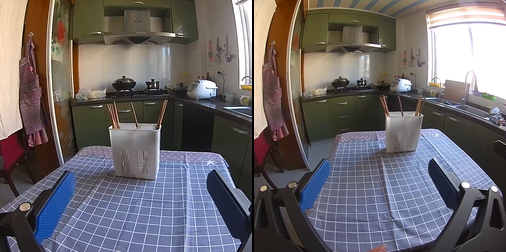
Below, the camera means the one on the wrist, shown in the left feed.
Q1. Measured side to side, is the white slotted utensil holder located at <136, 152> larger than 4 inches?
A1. Yes

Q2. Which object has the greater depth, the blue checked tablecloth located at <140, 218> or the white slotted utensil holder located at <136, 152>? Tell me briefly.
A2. The white slotted utensil holder is further away.

